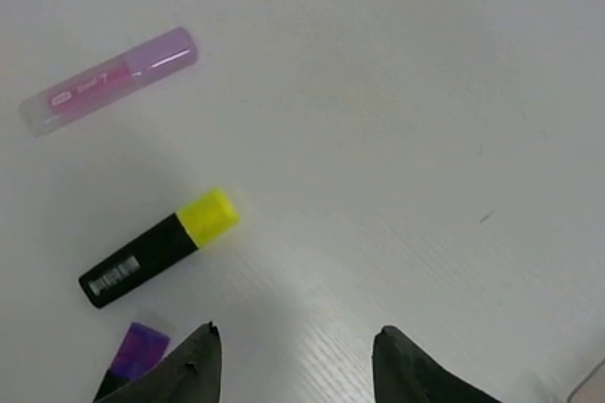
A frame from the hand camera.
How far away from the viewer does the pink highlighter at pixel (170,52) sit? 0.367 meters
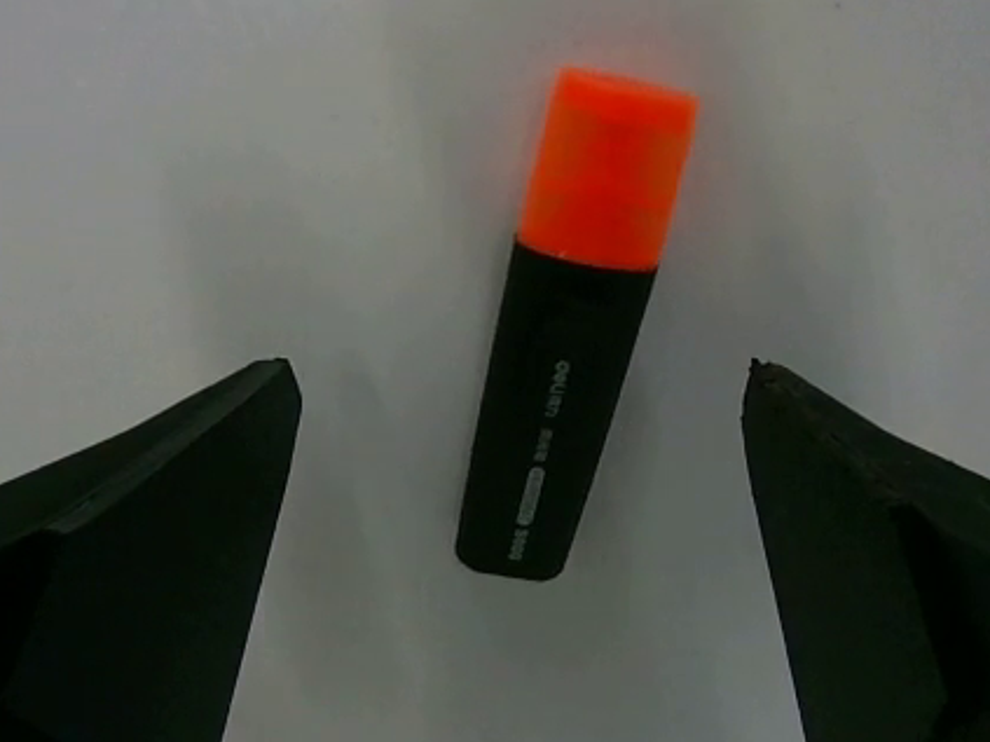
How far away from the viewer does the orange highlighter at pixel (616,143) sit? 0.160 meters
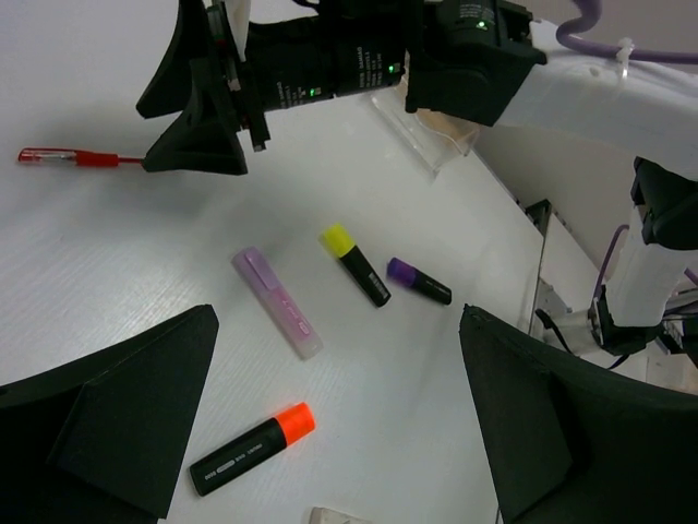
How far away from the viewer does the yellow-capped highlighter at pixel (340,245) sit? 0.465 meters
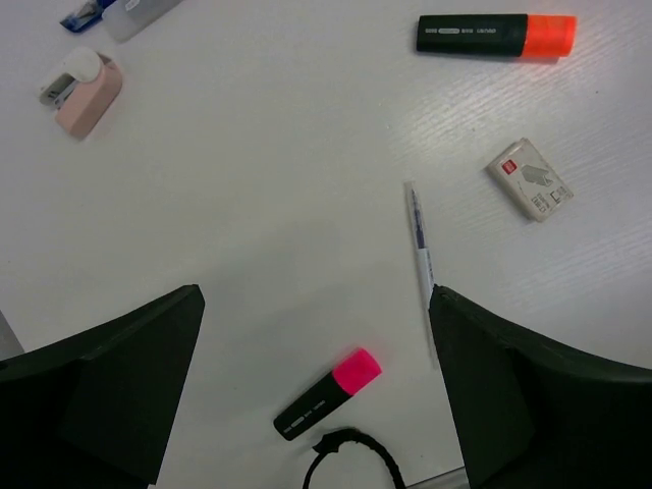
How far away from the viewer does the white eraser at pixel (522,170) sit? 0.284 meters
